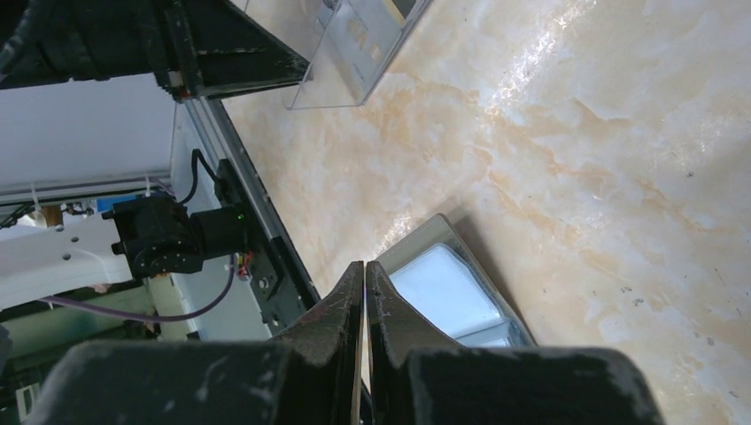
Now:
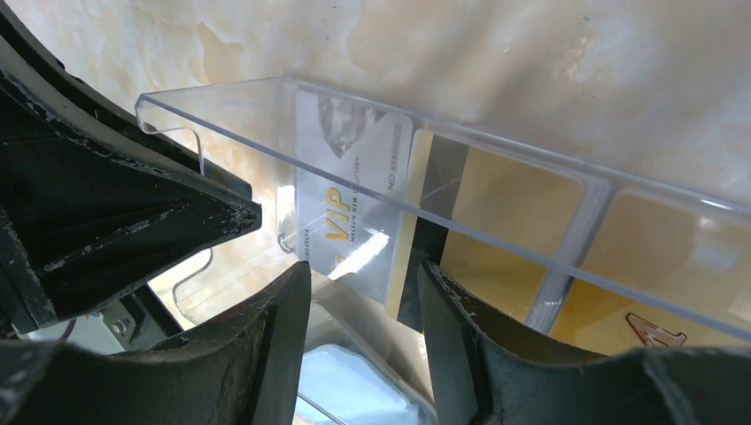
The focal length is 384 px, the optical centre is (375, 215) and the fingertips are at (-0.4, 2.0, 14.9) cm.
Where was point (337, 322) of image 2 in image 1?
[452, 230]
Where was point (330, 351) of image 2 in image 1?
[444, 249]
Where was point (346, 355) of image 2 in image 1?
[455, 258]
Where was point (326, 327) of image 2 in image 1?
[443, 236]
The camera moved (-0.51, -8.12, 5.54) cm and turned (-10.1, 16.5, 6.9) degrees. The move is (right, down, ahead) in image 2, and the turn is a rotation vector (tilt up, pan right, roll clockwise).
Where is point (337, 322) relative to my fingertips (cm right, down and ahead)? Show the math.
In image 1: (452, 230)
Lens distortion: small
Corrected for the turn = (452, 230) rotated by (10.1, -16.5, -6.9) degrees = (338, 159)
Disparity in y = 159 - 322 = -163 px
Pixels from centre = 159 - 215 = -56 px
Depth = (focal length · move down - pixels from centre · move ahead) / disparity = (384 · (-8.12) - (-56) · 5.54) / (-163) = (-3118.08 - (-310.24)) / (-163) = -2807.84 / (-163) = 17.2 cm
Right of the camera = (x - centre x) · depth / focal length = (337 - 375) · 17.2 / 384 = -1.7 cm
Down from the camera = (y - centre y) · depth / focal length = (322 - 215) · 17.2 / 384 = 4.8 cm
From the fingertips = (right, down, depth) - fingertips = (-1.7, 4.8, 17.2) - (-0.4, 2.0, 14.9) = (-1.3, 2.8, 2.3) cm
If I closed now, would that point be between the fingertips? no
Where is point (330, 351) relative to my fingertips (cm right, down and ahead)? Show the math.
In image 1: (444, 249)
Lens distortion: small
Corrected for the turn = (444, 249) rotated by (10.1, -16.5, -6.9) degrees = (332, 179)
Disparity in y = 179 - 351 = -172 px
Pixels from centre = 179 - 215 = -36 px
Depth = (focal length · move down - pixels from centre · move ahead) / disparity = (384 · (-8.12) - (-36) · 5.54) / (-172) = (-3118.08 - (-199.44)) / (-172) = -2918.64 / (-172) = 17.0 cm
Right of the camera = (x - centre x) · depth / focal length = (330 - 375) · 17.0 / 384 = -2.0 cm
Down from the camera = (y - centre y) · depth / focal length = (351 - 215) · 17.0 / 384 = 6.0 cm
From the fingertips = (right, down, depth) - fingertips = (-2.0, 6.0, 17.0) - (-0.4, 2.0, 14.9) = (-1.6, 4.0, 2.1) cm
If I closed now, would that point be between the fingertips? no
